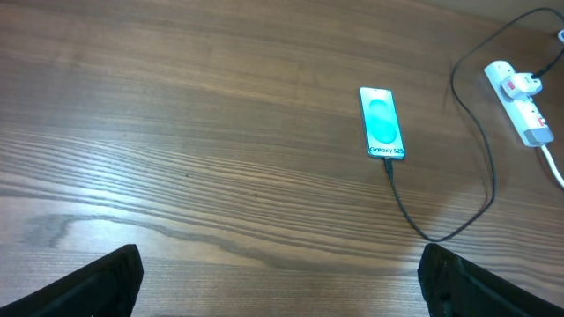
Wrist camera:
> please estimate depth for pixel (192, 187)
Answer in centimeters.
It's about 41.0 cm away.
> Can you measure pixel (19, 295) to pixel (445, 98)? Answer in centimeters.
About 74.6 cm, straight-line.
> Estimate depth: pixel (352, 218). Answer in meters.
Maybe 0.441 m.
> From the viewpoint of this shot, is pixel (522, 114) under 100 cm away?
yes
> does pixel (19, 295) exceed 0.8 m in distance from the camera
no
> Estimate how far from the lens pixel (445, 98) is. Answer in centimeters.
58.9 cm from the camera.
